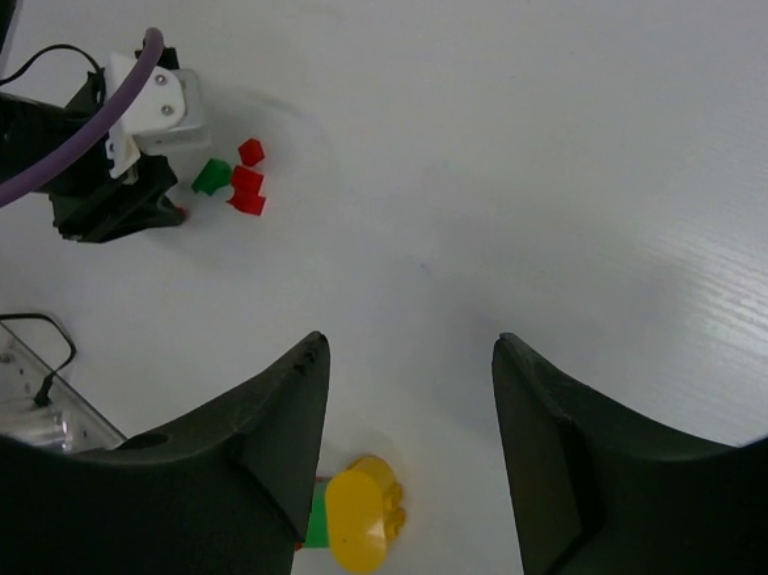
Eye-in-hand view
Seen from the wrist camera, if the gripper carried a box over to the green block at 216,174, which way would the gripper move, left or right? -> Left
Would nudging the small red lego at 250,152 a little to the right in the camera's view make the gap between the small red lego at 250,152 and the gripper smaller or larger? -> Smaller
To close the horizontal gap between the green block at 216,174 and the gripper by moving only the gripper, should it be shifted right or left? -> Left
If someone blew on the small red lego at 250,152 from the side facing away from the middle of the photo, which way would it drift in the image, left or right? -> Right
